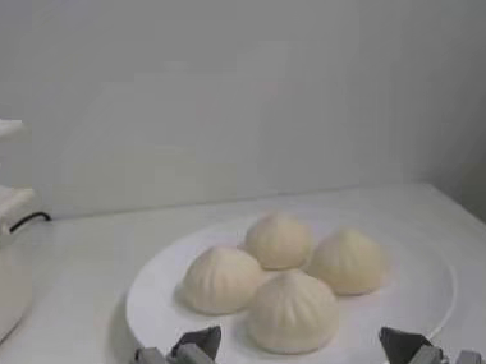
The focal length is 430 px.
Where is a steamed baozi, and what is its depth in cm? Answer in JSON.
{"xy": [224, 275], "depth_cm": 38.9}
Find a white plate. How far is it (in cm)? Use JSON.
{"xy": [409, 305], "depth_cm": 38.5}
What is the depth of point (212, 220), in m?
0.632
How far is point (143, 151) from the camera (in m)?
0.665
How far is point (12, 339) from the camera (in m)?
0.391
